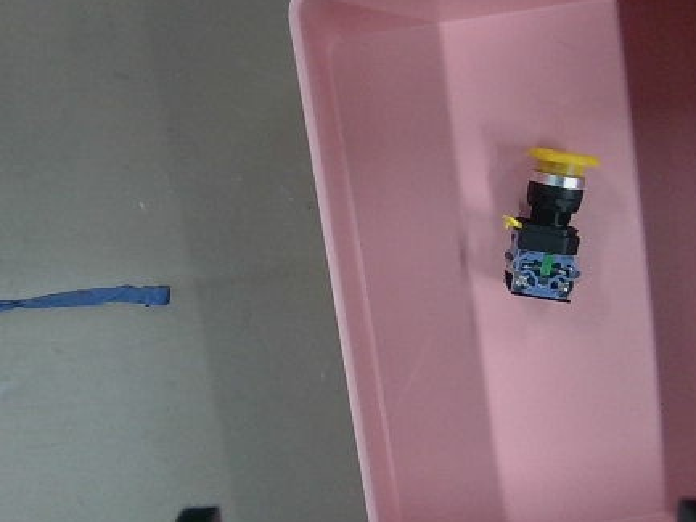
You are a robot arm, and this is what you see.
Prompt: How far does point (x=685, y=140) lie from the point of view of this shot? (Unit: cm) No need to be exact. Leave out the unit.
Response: 40

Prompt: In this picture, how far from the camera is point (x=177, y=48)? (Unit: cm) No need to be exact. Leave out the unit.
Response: 40

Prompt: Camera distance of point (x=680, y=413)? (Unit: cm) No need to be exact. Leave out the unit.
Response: 42

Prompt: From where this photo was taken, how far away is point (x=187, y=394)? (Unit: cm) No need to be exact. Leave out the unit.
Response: 43

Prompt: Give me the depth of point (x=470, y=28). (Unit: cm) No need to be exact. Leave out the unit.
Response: 40

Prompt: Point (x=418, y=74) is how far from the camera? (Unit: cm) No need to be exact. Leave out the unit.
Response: 40

